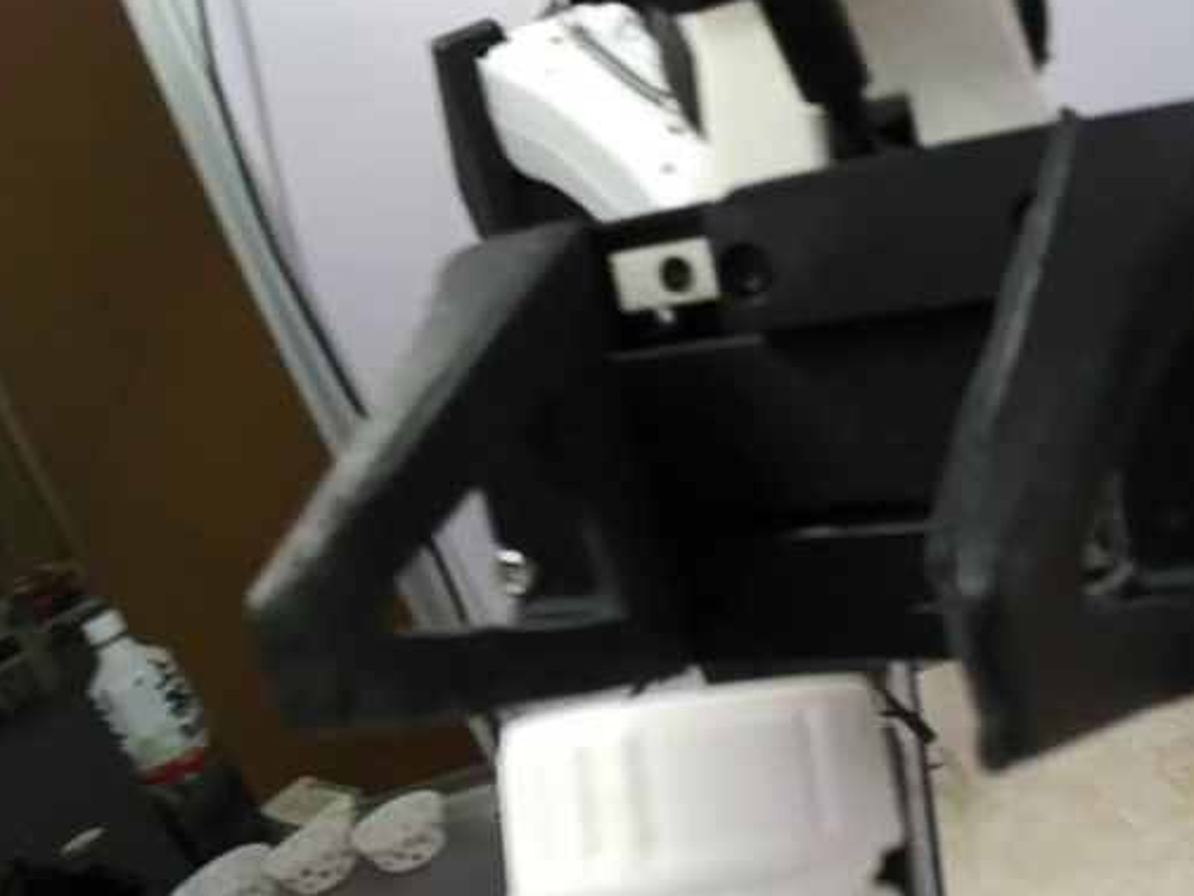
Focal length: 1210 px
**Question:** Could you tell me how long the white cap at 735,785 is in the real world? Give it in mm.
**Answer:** It's 28 mm long.

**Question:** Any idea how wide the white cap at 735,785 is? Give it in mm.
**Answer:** Around 13 mm across.

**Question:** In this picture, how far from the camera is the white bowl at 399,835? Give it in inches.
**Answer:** Its depth is about 31.6 in.

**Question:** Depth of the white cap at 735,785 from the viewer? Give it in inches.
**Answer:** About 3.0 in.

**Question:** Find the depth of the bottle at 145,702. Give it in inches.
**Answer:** Somewhere near 34.6 in.

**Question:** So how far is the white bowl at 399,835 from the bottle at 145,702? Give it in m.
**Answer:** Approximately 0.244 m.

